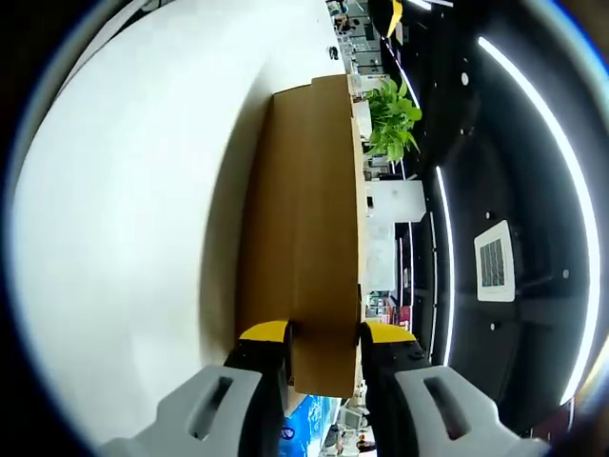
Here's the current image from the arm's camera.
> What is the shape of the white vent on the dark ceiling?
Roughly square
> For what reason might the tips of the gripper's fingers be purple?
The tips of the gripper's fingers are yellow rather than purple.
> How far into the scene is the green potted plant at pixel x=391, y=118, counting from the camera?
64.7 cm
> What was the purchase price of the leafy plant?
The price of the plant cannot be determined from the photo.
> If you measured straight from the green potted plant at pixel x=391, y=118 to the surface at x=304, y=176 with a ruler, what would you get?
71.3 cm
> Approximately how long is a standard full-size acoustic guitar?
About one metre
